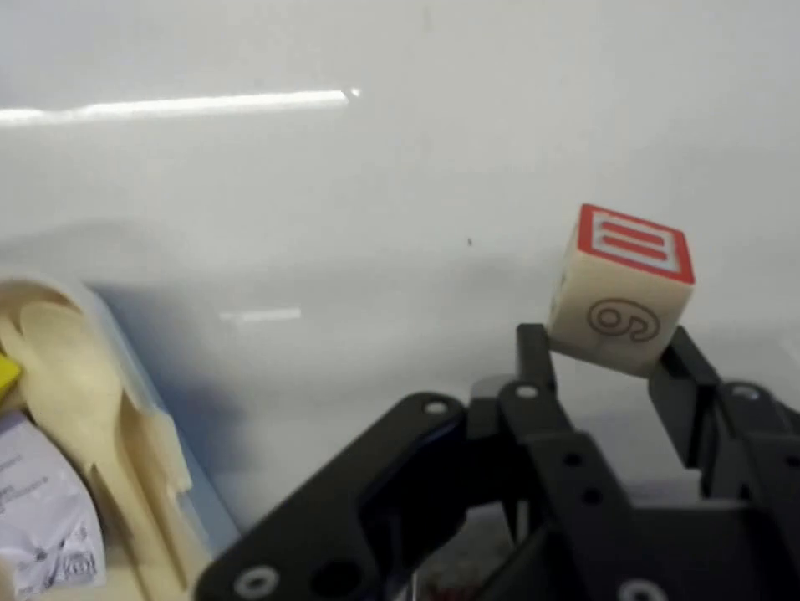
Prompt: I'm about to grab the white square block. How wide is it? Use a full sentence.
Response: The white square block is approximately 3.0 centimeters in width.

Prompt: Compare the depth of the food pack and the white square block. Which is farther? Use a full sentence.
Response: Of the pair the food pack and the white square block, the one farther out is the food pack.

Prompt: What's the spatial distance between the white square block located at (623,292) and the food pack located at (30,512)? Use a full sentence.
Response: The direct distance between the white square block and the food pack works out to 25.1 centimeters.

